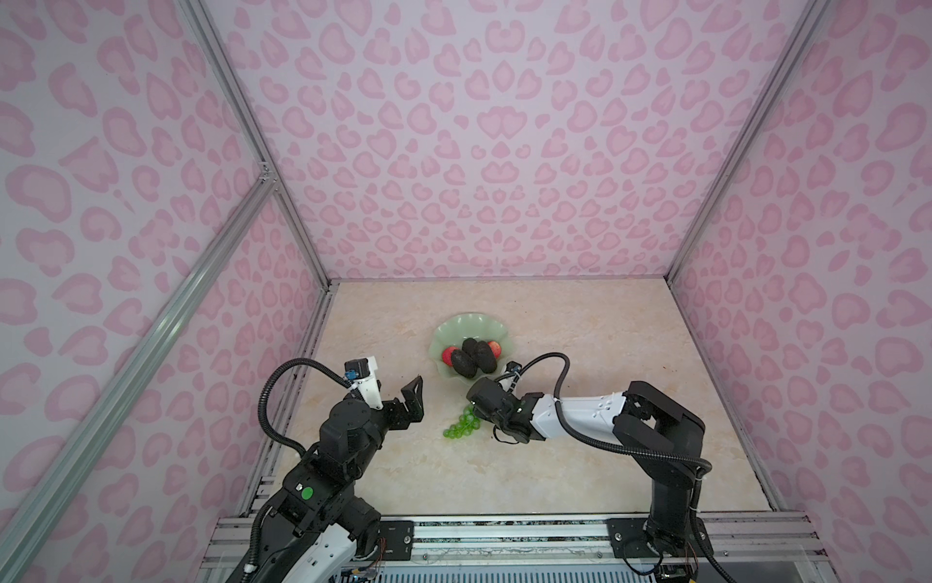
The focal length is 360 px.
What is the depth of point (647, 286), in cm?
122.5
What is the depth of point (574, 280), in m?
1.243
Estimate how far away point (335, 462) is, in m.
0.515
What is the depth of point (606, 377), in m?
0.997
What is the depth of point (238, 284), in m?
0.856
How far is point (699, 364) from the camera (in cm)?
103.2
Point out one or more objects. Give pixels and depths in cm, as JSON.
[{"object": "red apple", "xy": [447, 353], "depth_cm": 98.9}, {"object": "dark avocado", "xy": [463, 365], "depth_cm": 94.2}, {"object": "aluminium mounting rail", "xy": [562, 538], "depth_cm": 75.9}]
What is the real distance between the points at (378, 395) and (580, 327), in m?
0.691
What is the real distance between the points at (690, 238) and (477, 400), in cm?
86.4
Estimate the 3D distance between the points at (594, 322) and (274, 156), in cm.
99.8
